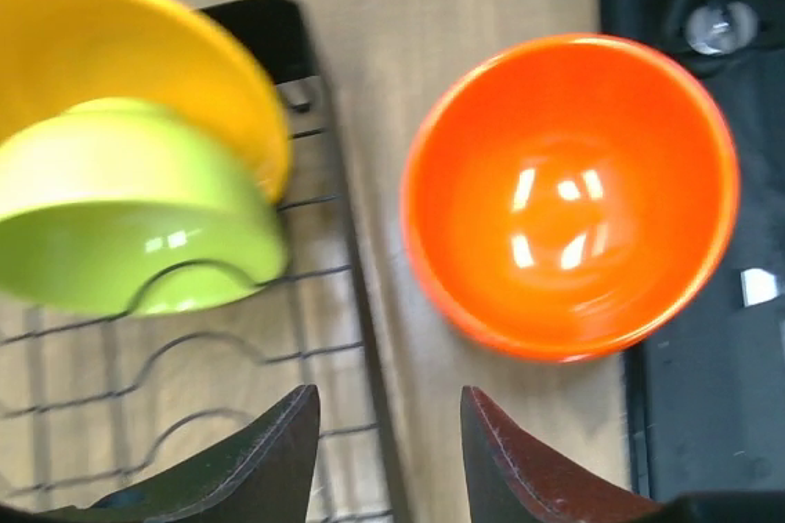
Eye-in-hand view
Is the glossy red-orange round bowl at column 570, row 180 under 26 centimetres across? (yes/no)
Yes

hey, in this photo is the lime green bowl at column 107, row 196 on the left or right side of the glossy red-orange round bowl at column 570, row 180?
Left

